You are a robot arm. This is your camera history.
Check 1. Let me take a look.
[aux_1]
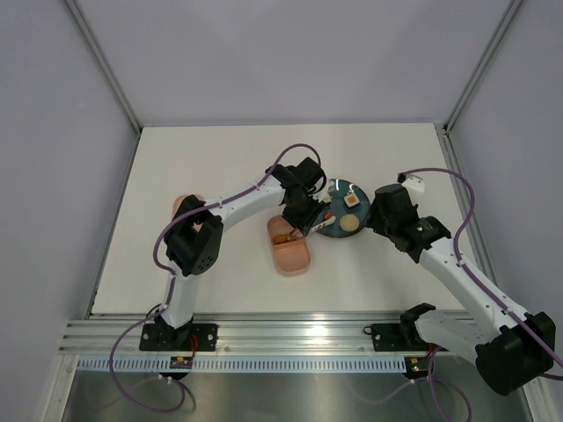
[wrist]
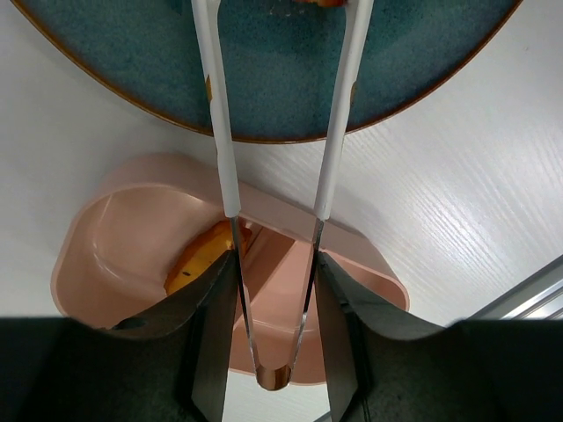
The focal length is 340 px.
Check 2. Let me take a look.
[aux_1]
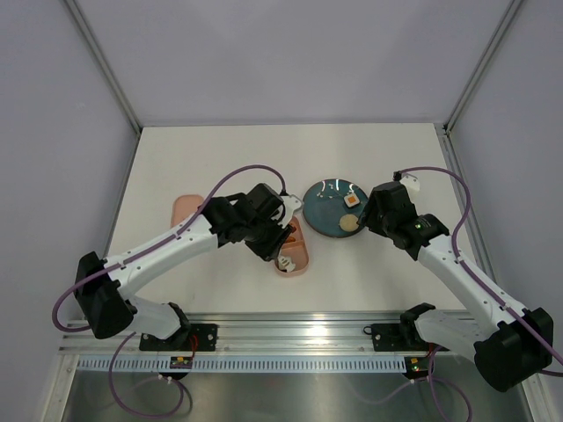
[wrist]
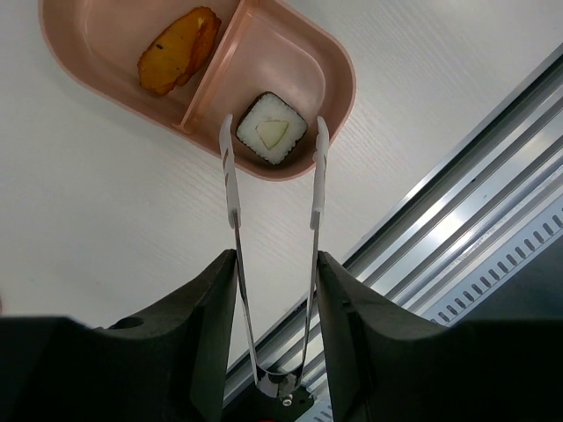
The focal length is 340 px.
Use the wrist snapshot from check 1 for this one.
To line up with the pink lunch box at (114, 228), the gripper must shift left.
